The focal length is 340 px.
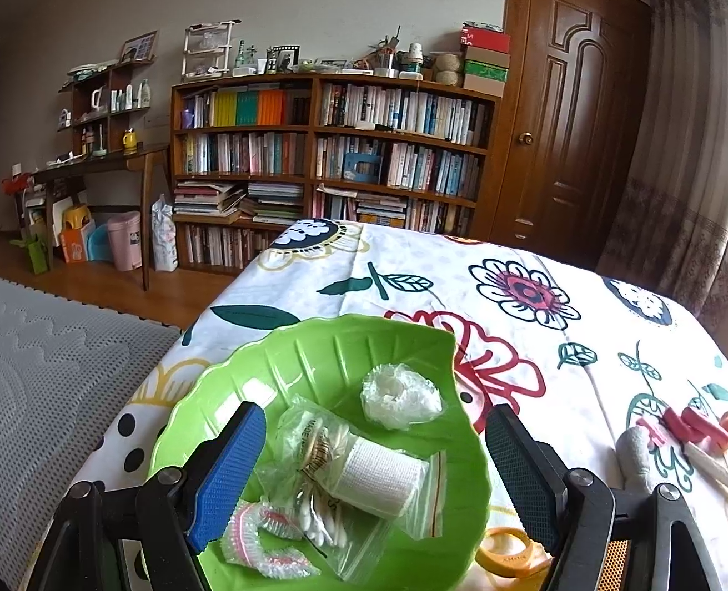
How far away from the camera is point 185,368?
246 mm

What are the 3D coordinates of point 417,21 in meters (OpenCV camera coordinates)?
(0.242, -1.329, 1.238)

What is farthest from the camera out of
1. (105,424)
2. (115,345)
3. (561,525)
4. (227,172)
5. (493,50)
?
(227,172)

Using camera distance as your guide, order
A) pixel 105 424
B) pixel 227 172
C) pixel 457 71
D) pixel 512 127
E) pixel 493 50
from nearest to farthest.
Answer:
pixel 105 424 → pixel 493 50 → pixel 457 71 → pixel 512 127 → pixel 227 172

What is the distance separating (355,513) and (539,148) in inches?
72.21

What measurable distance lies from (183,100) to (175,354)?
1.79 meters

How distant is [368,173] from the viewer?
1534 mm

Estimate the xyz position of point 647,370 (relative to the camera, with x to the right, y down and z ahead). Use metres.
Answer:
(0.331, 0.083, 0.289)

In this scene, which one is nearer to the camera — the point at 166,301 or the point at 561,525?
the point at 561,525

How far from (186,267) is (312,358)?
1.93m

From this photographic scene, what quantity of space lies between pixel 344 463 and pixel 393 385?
0.243 ft

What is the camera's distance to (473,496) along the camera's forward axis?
14.5cm

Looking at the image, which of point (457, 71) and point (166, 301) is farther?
point (166, 301)

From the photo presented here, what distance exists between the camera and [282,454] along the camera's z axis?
18.6 centimetres

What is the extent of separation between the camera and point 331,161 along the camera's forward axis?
1.54 meters

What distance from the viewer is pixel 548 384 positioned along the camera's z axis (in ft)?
0.87

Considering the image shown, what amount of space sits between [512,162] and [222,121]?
59.15 inches

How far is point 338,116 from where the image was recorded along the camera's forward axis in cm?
143.3

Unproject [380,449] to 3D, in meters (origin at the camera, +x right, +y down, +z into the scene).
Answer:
(0.008, 0.078, 0.160)

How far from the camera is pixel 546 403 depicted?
0.812 feet

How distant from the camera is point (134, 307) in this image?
4.821 ft

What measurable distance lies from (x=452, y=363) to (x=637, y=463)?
0.17 meters

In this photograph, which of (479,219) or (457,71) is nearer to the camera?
(457,71)
